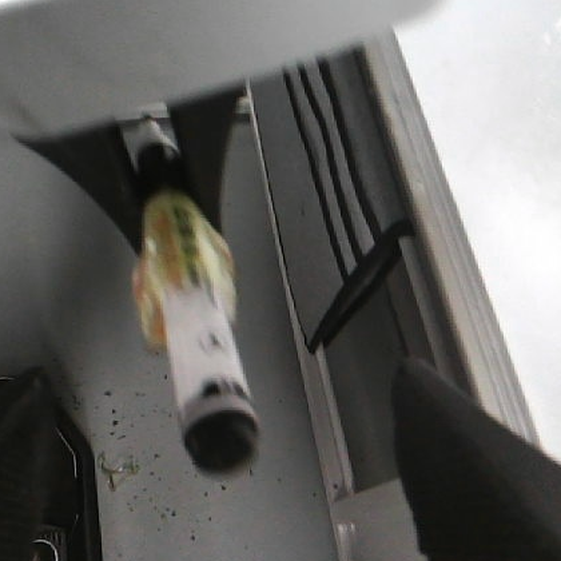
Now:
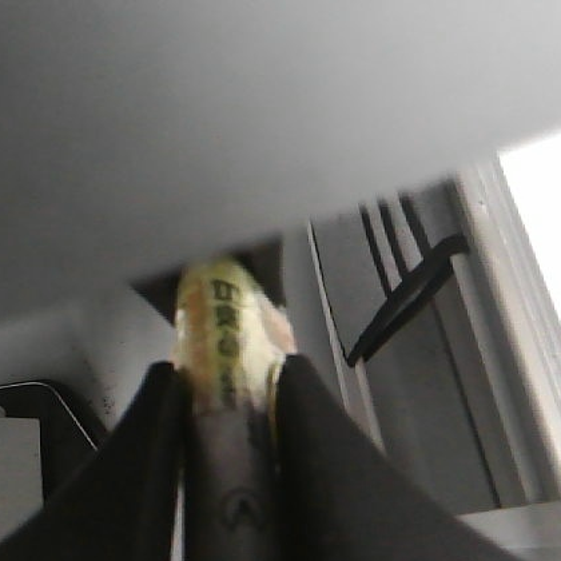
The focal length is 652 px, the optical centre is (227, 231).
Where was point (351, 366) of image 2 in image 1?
[312, 353]
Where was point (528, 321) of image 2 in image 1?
[455, 278]
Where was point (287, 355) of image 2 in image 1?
moved
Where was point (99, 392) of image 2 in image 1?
[68, 389]
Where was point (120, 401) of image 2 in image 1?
[89, 397]
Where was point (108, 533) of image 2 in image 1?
on the gripper
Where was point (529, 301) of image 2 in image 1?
[457, 262]
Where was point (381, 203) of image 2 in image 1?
[338, 195]
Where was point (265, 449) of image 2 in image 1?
moved
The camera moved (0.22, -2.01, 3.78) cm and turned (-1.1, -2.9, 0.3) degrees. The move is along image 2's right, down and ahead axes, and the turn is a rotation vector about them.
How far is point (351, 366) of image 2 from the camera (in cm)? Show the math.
Same point in image 1: (312, 353)
Lens distortion: small
With the camera's turn undone = (312, 353) rotated by (1.1, 2.9, -0.3) degrees = (346, 340)
Parallax in y = 340 - 366 = -26 px
Pixels from centre = 340 - 231 = 109 px
Depth = (focal length * move down - pixels from centre * move ahead) / parallax = (652 * (-2.01) - 109 * 3.78) / (-26) = (-1310.52 - 412.02) / (-26) = -1722.54 / (-26) = 66.3 cm
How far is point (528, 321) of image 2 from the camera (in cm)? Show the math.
Same point in image 1: (455, 278)
Lens distortion: small
With the camera's turn undone = (455, 278) rotated by (1.1, 2.9, -0.3) degrees = (493, 265)
Parallax in y = 265 - 321 = -56 px
Pixels from centre = 265 - 231 = 34 px
Depth = (focal length * move down - pixels from centre * move ahead) / parallax = (652 * (-2.01) - 34 * 3.78) / (-56) = (-1310.52 - 128.52) / (-56) = -1439.04 / (-56) = 25.7 cm
